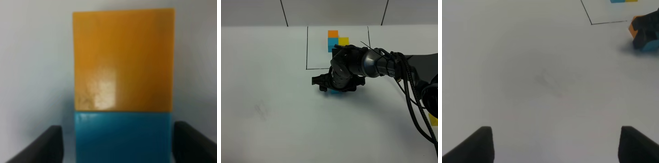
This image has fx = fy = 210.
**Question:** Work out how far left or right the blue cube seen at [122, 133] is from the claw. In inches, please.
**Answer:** 0.1 inches to the right.

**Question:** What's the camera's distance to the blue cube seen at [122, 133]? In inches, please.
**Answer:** About 3.7 inches.

